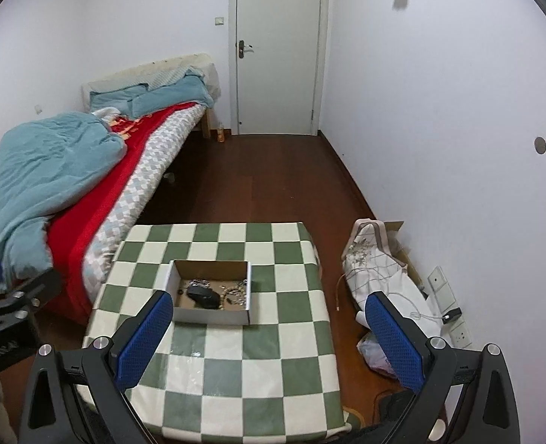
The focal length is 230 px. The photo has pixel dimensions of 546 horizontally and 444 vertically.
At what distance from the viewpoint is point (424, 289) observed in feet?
2.606

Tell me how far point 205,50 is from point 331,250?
6.916ft

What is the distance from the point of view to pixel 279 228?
0.682 metres

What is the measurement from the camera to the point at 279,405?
0.328m

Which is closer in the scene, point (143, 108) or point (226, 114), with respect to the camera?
point (143, 108)

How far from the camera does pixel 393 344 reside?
0.077 meters

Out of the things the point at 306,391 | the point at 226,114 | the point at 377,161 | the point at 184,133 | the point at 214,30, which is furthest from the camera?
the point at 226,114

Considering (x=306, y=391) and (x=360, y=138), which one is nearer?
(x=306, y=391)

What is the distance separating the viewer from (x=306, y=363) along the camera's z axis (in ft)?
1.295

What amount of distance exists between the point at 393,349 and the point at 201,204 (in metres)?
1.497

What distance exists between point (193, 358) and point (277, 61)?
2.367 meters

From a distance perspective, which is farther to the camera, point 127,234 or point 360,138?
point 360,138

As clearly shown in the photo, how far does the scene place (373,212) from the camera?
134.8 cm

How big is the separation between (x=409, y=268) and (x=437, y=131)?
0.600 m

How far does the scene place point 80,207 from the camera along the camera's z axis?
63.6cm

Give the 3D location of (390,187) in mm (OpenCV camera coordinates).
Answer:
(628, -188, 1122)

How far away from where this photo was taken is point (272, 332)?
44.6 centimetres

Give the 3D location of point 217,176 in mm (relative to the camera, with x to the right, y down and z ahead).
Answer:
(-422, -350, 1735)

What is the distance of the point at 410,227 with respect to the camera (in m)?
0.957

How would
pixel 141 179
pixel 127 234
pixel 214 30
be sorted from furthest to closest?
pixel 214 30
pixel 141 179
pixel 127 234

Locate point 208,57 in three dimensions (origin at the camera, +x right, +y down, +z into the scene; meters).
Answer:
(-0.610, -1.576, 1.757)

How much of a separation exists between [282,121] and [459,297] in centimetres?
226.0

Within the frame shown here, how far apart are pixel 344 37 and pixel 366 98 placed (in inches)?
28.25
